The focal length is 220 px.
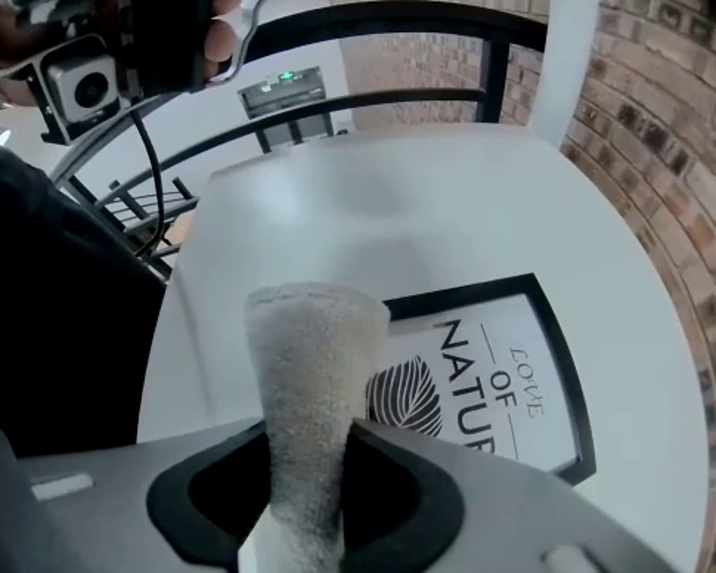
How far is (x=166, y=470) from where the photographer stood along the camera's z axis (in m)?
0.036

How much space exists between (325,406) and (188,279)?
0.209 meters

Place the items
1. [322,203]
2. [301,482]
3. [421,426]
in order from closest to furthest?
[301,482] → [421,426] → [322,203]

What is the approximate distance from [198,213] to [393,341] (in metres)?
0.308

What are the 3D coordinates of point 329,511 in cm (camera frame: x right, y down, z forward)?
(-0.7, 9.7, 6.8)

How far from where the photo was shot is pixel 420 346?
0.147 meters

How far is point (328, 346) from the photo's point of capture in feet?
0.301

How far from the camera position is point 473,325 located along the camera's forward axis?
0.501 feet

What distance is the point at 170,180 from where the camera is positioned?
10.294ft

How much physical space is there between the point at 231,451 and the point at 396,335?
0.120m

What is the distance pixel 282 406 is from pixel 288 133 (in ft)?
18.381

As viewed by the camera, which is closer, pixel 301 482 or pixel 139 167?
pixel 301 482

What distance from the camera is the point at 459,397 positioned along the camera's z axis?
12.7cm

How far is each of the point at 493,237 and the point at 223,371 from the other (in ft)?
0.852

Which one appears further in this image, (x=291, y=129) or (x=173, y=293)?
(x=291, y=129)

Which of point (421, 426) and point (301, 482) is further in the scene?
point (421, 426)

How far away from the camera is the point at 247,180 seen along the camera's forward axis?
0.290 metres

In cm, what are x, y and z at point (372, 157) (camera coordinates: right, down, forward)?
(2.4, -17.4, 28.6)

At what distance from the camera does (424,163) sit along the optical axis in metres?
0.270

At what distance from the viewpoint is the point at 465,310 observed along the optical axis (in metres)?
0.159

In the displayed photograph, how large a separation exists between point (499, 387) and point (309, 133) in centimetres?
560.4

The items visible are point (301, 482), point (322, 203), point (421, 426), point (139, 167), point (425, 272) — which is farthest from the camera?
point (139, 167)

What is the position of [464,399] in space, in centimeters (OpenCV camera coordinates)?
(6.9, 6.8, 12.6)
